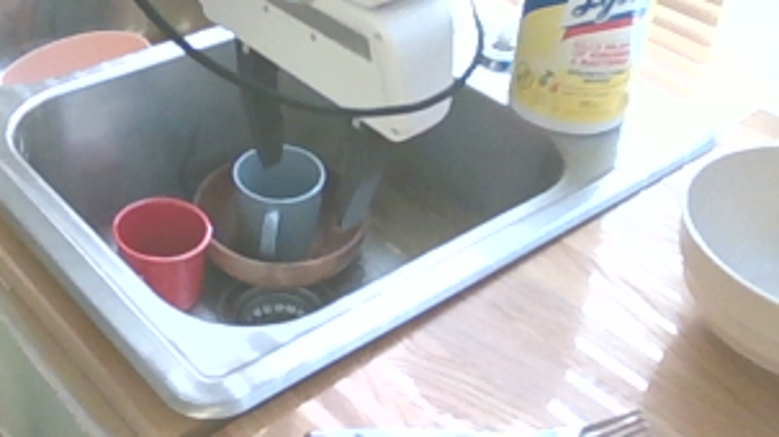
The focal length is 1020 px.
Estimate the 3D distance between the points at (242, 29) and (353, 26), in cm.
10.9
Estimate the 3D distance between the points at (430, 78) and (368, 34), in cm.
4.0
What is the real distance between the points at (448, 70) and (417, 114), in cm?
2.8
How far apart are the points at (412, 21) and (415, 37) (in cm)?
0.8
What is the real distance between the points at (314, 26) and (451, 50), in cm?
8.2
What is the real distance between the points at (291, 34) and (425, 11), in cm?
10.0
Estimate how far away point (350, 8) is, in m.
0.522
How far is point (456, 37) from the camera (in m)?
0.530
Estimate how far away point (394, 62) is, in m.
0.516
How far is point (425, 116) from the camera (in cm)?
54.0
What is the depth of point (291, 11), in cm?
58.4
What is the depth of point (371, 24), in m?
0.514
